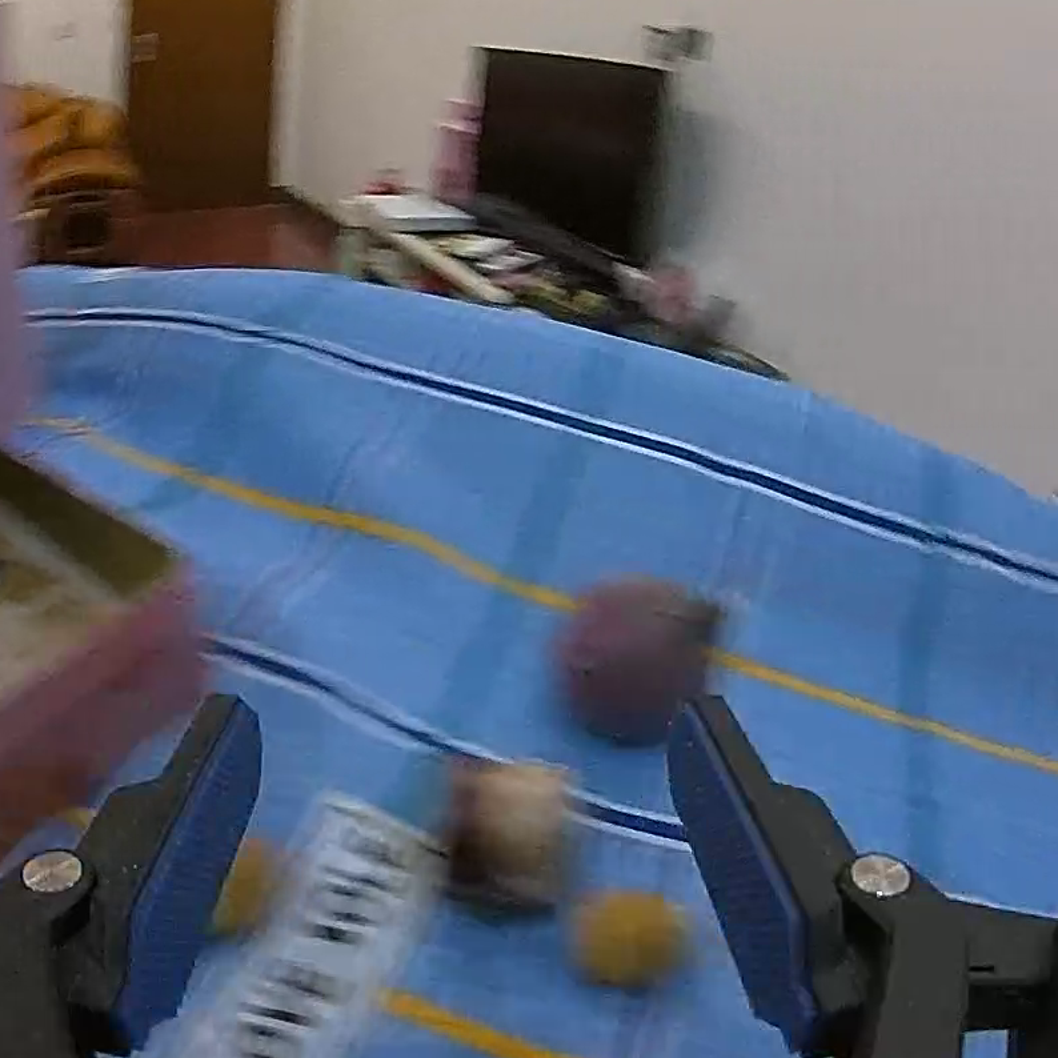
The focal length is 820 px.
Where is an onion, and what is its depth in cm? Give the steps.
Position in the image: (632, 668)
Opposite edges: (600, 737), (666, 580)
Apparent size = sqrt((666 - 600)**2 + (737 - 580)**2) = 170 px
Physical size ~ 5.1 cm
Depth = focal length * physical size / apparent size = 820 * 5.1 / 170 = 24.6 cm
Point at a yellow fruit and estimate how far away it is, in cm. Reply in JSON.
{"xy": [628, 937], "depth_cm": 16.7}
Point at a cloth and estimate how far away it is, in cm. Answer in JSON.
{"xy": [852, 515], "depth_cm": 29.9}
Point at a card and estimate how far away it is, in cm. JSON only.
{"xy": [305, 968], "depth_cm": 16.7}
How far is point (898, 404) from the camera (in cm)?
130.6
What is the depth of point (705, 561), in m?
0.30
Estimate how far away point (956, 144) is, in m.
1.08
